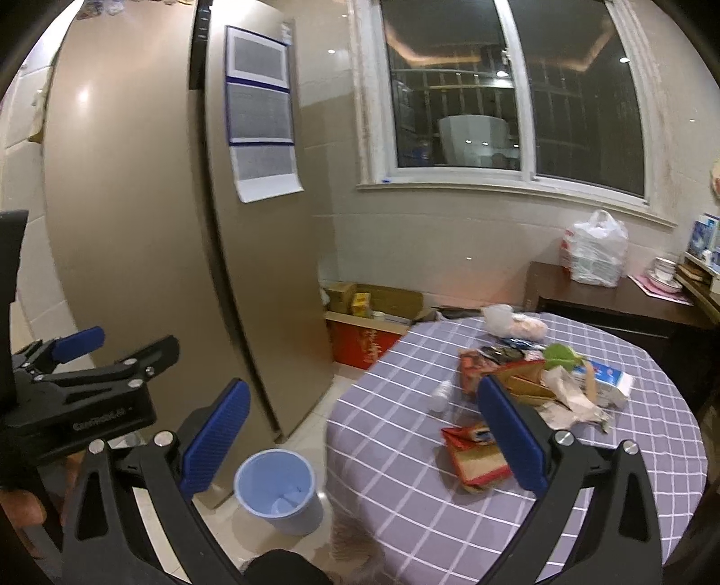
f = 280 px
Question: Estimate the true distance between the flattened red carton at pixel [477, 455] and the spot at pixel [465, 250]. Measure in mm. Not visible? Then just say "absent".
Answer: 1095 mm

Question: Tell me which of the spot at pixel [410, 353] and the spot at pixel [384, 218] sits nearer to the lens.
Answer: The spot at pixel [410, 353]

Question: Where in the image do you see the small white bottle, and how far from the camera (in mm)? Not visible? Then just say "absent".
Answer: [440, 395], 321 mm

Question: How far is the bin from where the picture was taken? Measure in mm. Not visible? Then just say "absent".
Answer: 800 mm

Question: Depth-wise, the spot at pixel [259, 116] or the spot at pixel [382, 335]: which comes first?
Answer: The spot at pixel [259, 116]

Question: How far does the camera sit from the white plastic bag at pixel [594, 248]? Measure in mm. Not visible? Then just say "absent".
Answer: 721 mm

